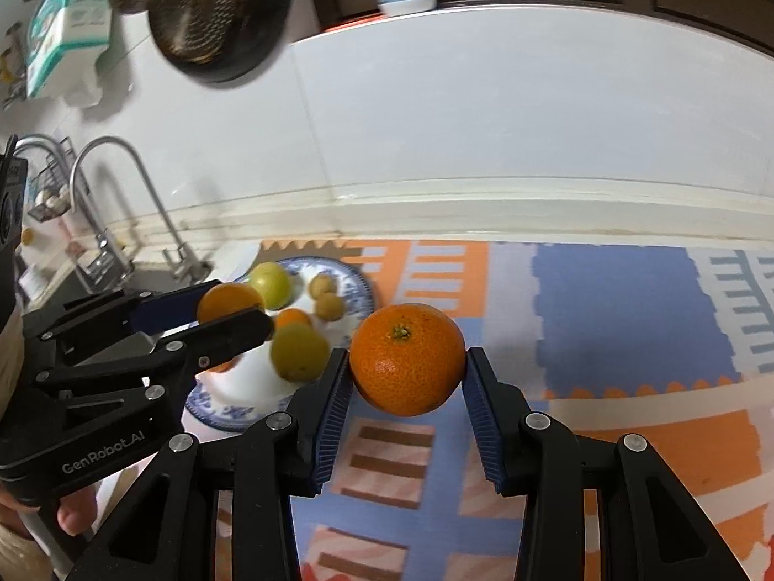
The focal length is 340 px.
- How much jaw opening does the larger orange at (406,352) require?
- Just about 1.6 inches.
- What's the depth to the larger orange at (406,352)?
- The depth is 4.2 inches.
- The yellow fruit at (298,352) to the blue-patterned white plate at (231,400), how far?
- About 3.4 inches.
